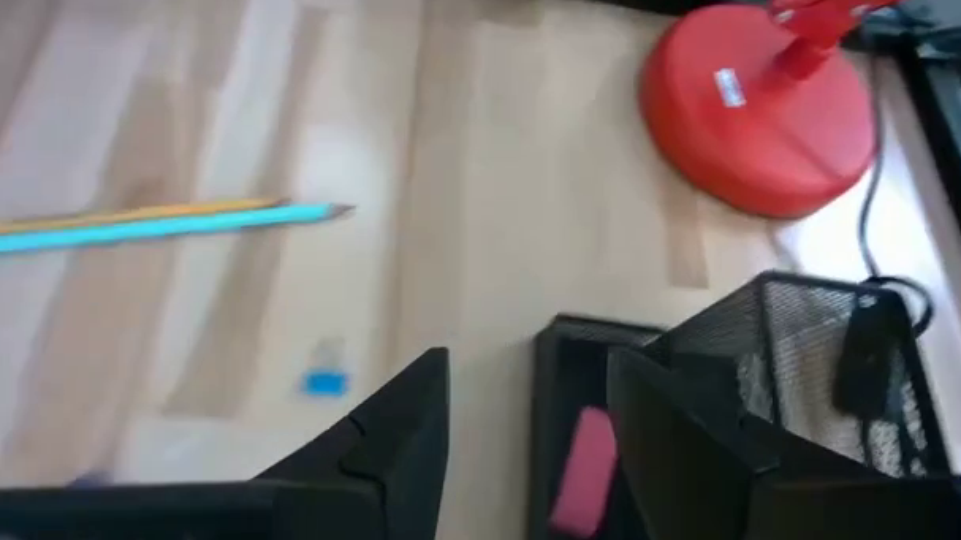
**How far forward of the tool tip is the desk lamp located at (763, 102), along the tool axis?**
roughly 0.221 m

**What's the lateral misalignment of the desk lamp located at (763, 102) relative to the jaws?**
right 0.145 m

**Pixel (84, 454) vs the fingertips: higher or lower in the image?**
lower

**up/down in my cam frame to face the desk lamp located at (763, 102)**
up

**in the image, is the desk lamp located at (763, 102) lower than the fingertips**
no

